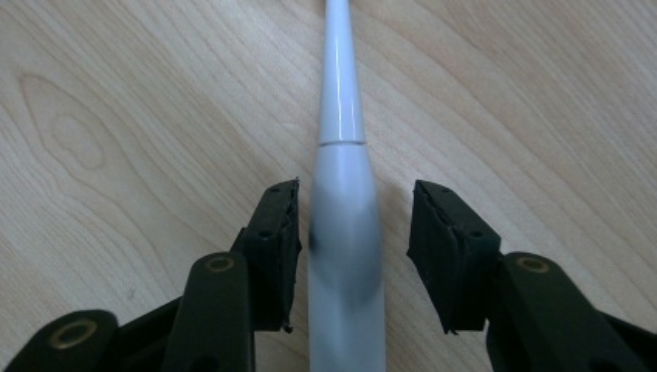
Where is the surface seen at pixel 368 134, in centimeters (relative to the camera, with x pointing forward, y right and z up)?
(12.3, 1.5, 1.9)

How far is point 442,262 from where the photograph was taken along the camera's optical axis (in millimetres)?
77

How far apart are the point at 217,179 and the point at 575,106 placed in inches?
5.26

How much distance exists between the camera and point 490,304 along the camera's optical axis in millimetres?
71

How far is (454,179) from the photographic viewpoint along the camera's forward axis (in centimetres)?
12.3

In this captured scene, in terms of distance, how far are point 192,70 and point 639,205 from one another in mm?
170

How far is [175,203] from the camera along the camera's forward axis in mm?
122

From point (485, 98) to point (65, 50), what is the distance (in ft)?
0.509

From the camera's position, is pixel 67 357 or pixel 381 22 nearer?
pixel 67 357

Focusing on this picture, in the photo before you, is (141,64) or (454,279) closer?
(454,279)

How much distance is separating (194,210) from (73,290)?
5.3cm

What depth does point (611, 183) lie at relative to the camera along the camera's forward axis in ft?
0.401

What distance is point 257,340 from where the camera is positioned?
12.1 cm

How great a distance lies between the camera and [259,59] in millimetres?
123

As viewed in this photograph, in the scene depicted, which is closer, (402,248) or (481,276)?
(481,276)

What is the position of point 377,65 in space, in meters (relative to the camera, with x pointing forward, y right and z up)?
(0.123, 0.018, 0.044)

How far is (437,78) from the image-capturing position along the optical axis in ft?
0.403
